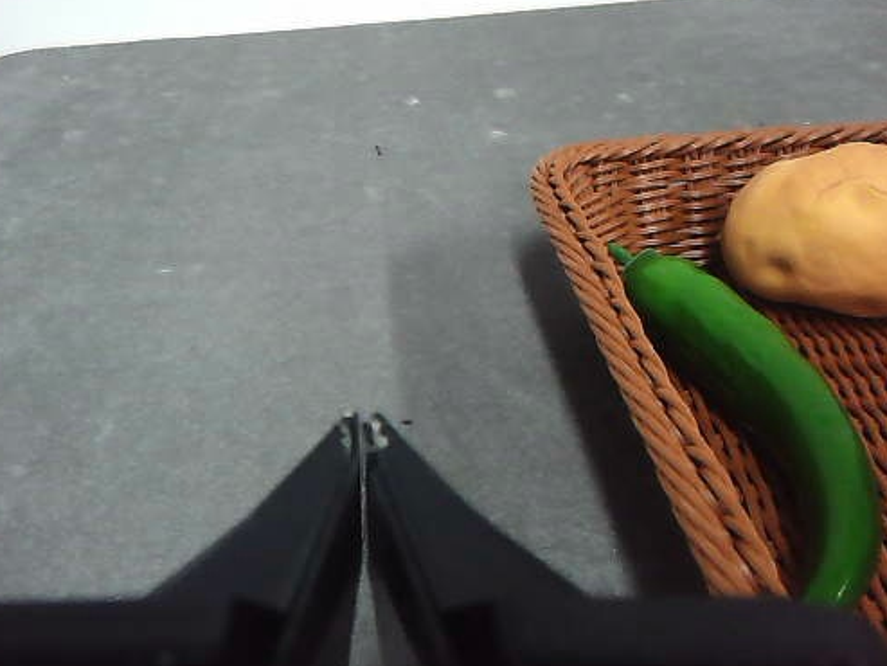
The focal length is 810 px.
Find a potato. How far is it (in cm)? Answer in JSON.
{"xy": [823, 231], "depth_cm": 28.7}
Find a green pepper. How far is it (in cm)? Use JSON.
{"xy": [751, 373], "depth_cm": 24.8}
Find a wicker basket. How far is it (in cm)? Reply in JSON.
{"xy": [659, 189], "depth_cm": 34.9}
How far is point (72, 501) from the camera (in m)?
0.280
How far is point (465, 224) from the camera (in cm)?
42.5
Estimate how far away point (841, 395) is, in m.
0.278
